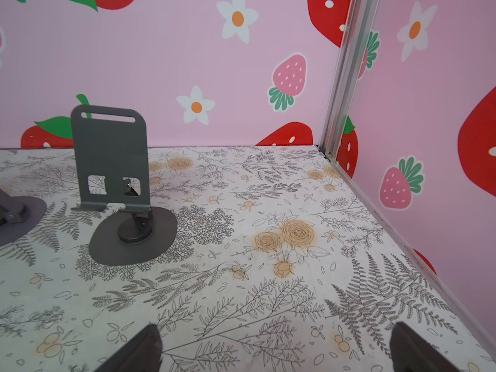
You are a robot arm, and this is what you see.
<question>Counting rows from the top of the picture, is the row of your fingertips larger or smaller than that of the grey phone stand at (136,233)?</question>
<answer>larger</answer>
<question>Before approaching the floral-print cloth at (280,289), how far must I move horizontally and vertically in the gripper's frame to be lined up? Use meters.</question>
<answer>right: 0.007, down: 0.082</answer>
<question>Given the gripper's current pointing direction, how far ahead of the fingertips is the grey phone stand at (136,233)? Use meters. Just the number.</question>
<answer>0.149</answer>
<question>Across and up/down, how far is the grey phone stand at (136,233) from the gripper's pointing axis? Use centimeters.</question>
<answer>left: 14.4, down: 5.0</answer>
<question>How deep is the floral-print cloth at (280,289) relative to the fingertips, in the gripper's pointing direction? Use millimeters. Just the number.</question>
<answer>105</answer>
